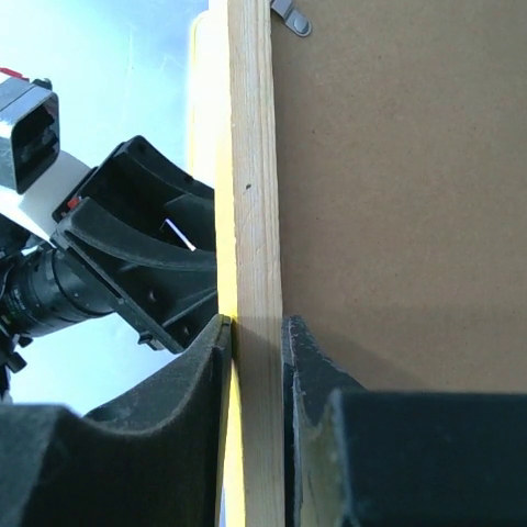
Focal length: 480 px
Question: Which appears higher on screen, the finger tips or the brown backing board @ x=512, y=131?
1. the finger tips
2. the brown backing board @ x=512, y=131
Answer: 2

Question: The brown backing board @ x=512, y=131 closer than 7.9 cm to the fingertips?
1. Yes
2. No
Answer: 2

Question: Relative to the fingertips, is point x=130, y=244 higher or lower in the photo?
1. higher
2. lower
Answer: 1

